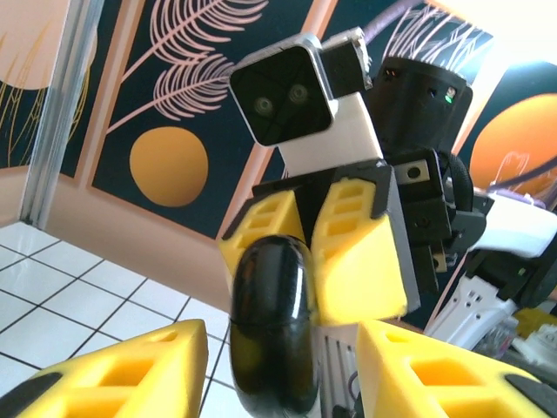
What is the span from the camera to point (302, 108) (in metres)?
0.159

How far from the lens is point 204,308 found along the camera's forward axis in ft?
2.377

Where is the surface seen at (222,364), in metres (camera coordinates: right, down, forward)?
(-0.095, 0.268, 0.598)

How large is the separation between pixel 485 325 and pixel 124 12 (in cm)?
82.6

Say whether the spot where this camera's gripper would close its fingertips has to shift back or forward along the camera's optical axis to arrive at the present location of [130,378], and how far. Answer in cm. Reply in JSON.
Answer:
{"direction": "back", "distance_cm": 2.1}

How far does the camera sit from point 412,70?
21.0 cm

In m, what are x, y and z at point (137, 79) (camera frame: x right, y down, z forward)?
(-0.291, -0.274, 0.713)

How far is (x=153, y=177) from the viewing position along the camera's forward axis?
30.06 inches

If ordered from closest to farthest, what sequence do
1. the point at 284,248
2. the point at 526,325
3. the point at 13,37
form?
the point at 284,248 < the point at 13,37 < the point at 526,325

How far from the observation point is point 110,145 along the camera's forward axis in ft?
2.470

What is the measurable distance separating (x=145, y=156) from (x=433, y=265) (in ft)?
2.310

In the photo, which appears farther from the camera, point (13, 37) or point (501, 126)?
point (501, 126)

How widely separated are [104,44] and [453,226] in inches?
29.36

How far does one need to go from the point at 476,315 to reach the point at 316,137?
0.398 metres

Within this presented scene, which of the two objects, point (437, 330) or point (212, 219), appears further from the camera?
point (212, 219)

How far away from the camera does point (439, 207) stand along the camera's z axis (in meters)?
0.157

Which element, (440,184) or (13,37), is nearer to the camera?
(440,184)

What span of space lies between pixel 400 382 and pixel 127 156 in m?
0.793

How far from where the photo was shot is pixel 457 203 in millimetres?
260

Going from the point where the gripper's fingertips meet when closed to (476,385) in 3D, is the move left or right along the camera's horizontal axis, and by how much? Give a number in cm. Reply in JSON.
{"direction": "right", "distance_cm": 3.4}

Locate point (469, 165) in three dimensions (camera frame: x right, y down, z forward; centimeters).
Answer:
(39.9, -9.5, 70.8)

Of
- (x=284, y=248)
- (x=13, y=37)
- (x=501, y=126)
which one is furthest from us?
(x=501, y=126)

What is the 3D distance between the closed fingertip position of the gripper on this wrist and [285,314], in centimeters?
1.1

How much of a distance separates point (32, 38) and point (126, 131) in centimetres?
21.9

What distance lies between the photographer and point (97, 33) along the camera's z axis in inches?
27.34

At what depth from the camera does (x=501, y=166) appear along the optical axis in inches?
27.69

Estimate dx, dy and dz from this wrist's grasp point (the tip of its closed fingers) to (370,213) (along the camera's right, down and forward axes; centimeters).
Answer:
(3.0, -3.3, 2.3)
